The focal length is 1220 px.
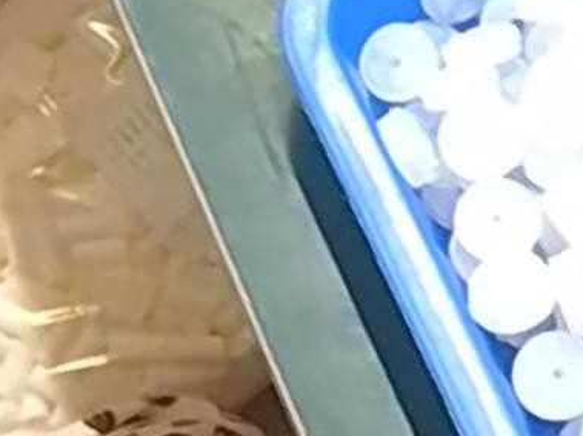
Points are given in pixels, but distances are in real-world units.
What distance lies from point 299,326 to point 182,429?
36.5cm

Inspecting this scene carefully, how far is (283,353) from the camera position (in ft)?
1.057

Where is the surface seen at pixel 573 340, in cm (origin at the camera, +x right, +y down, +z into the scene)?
(6.7, 2.9, 28.6)

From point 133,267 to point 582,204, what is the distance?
0.639 meters

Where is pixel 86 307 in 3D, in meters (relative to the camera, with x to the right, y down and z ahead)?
(-0.147, 0.065, 0.893)

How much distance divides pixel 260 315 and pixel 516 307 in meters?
0.072

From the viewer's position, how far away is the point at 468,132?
0.313m

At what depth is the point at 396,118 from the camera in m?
0.313

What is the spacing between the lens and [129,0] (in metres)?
0.365

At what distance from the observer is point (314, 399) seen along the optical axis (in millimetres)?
316

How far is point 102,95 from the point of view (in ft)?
2.988

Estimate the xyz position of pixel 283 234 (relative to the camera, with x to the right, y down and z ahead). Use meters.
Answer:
(-0.002, 0.004, 0.330)

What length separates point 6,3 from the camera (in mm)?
958

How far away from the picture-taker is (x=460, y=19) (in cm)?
34.0

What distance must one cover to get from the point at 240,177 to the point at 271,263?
26mm

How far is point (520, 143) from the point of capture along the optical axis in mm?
309

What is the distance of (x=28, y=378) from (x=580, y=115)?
66.3 cm

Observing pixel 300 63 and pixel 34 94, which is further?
pixel 34 94

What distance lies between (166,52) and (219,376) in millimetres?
558
